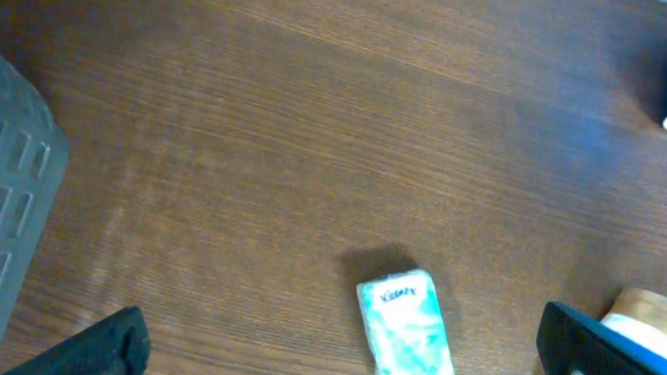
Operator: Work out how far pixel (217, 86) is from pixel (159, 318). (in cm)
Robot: 18.3 cm
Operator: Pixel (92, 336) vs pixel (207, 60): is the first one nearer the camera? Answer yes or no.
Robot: yes
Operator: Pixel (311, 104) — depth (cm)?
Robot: 33.1 cm
